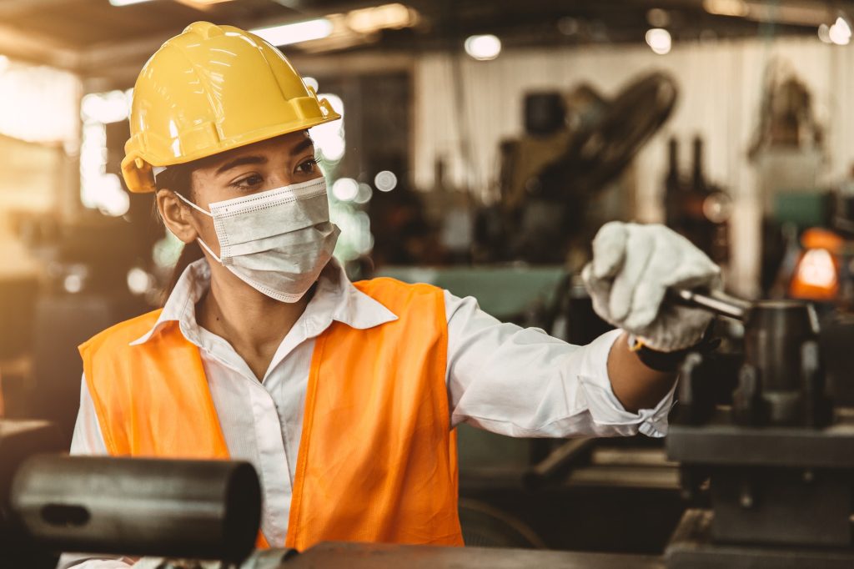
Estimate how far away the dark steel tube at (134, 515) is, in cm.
80.5
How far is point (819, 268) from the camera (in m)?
3.840
